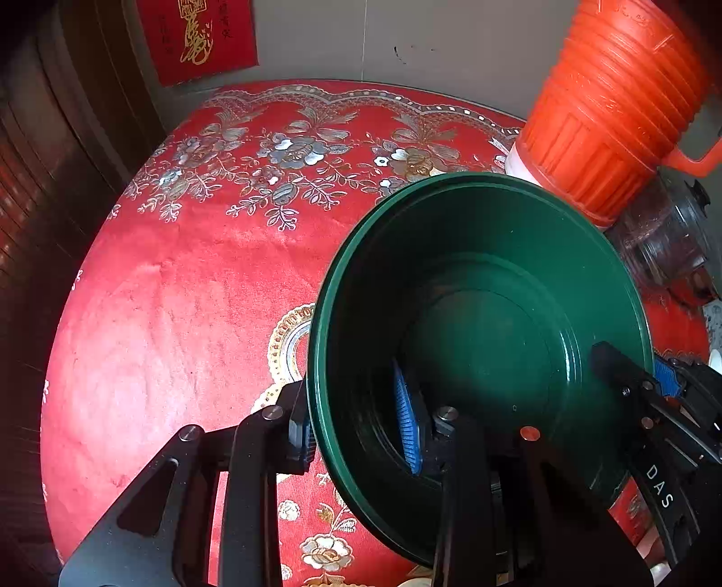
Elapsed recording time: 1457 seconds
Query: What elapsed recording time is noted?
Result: 1457 seconds
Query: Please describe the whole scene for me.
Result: A black gripper with blue pads is gripping the rim of a dark green container above a table with a red floral covering. Bright orange ribbed plasticware and a clear jar stand to the right. Behind the table is a grey surface with a red item bearing gold markings.
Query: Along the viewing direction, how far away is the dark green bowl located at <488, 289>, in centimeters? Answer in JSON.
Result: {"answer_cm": 15.0}
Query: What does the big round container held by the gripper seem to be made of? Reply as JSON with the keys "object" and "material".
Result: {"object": "round container", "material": "plastic"}
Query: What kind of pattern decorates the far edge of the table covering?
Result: It has a border of flowers and leafy sprigs in silvery and gold tones.
